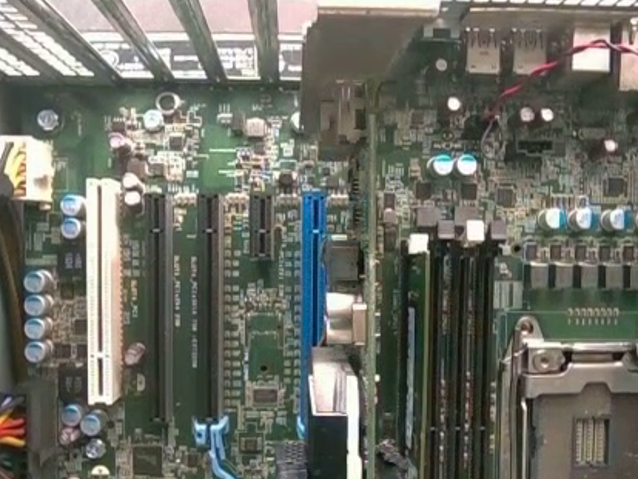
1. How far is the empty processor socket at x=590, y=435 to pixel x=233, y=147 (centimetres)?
18.8 centimetres
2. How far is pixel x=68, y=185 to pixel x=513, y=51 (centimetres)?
18.1 centimetres
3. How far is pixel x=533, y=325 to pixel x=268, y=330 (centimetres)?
10.9 centimetres
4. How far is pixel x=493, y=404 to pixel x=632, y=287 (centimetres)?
7.4 centimetres
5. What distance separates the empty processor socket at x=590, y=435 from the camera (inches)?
9.7 inches
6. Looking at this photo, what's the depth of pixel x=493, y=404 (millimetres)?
245 millimetres
